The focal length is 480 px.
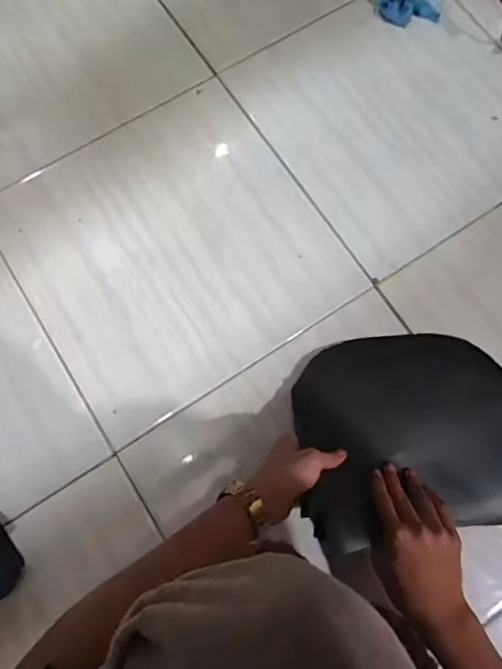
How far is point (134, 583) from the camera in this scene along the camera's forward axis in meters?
0.429

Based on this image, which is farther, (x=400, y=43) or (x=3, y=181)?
(x=400, y=43)

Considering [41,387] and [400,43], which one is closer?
[41,387]

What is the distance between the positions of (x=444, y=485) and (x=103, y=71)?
0.743m

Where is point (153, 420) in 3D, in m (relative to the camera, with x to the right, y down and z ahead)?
(-0.123, 0.108, 0.607)

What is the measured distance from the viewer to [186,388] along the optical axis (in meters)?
0.617

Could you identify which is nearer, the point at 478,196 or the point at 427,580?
the point at 427,580

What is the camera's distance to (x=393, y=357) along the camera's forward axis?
2.074ft

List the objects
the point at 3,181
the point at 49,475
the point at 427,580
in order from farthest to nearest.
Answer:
the point at 3,181 → the point at 49,475 → the point at 427,580

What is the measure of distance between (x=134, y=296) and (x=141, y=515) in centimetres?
27.4

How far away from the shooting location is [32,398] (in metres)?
0.604

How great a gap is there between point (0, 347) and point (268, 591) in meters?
0.546

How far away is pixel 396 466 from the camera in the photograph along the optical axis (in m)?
0.586

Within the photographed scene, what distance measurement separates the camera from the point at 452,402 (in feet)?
2.017

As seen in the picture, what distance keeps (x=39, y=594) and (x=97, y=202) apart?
0.499m

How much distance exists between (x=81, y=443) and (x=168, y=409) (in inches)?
4.47

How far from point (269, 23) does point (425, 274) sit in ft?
1.572

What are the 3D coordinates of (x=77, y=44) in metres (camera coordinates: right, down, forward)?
(-0.263, -0.438, 0.718)

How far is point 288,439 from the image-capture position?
0.546 metres

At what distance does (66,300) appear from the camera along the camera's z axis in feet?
2.070

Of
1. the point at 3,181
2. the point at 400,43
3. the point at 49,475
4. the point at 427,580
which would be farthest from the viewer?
the point at 400,43

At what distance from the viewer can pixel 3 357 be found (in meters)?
0.615

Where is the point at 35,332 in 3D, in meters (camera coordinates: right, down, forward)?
(-0.280, -0.003, 0.621)
